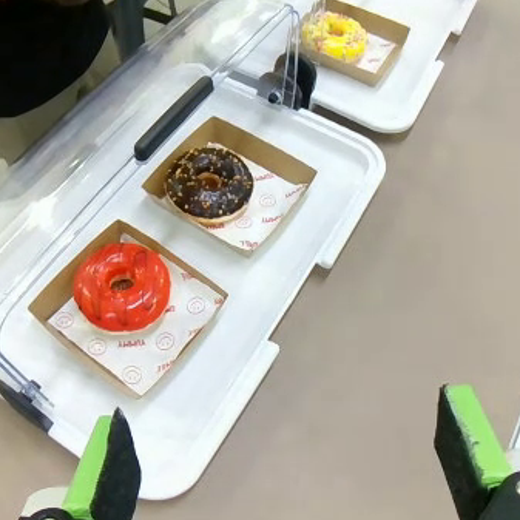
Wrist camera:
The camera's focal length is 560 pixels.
Prompt: Rotating the image by a full turn, which half holds the white plastic tray at pixel (181, 422), right or left?
Response: left

Prompt: If pixel rows were numbered from the bottom of the photo upward, which of the black handle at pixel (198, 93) or the chocolate donut at pixel (209, 182) would sit on a lower-numbered row?
Response: the chocolate donut

Prompt: Which side should I shove the white plastic tray at pixel (181, 422) from, left or right, so it slides out of the frame across the closer side edge?
Response: right

